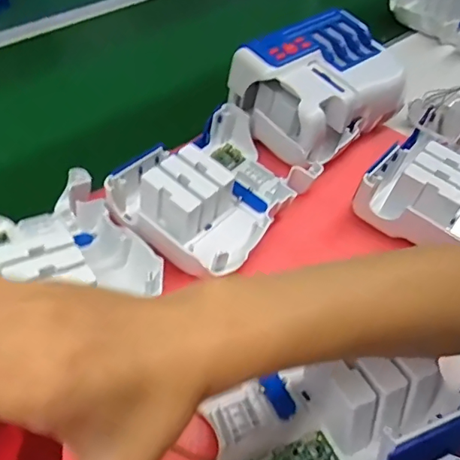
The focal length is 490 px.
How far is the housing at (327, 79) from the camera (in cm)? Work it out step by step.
Endpoints: (253, 138), (383, 47)
True size: about 18.4 cm
Size in the image = sqrt((383 - 253)^2 + (138 - 47)^2) = 159 px
Distance = focal length * true size / size in the image = 490 * 18.4 / 159 = 56.7 cm
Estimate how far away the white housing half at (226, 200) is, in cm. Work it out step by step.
Endpoints: (247, 114), (141, 236)
True size: about 16.0 cm
Size in the image = sqrt((247 - 141)^2 + (236 - 114)^2) = 162 px
Distance = focal length * true size / size in the image = 490 * 16.0 / 162 = 48.4 cm
